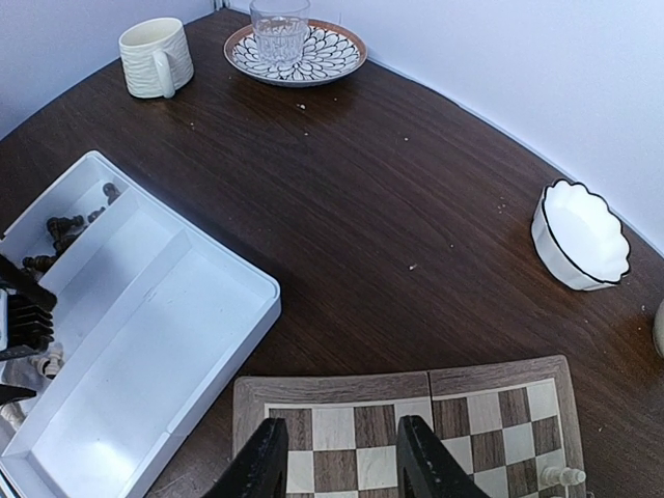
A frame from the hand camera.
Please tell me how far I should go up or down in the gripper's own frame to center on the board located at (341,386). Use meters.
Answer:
0.100 m down.
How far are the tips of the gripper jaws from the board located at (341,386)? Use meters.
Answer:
Around 0.153 m.
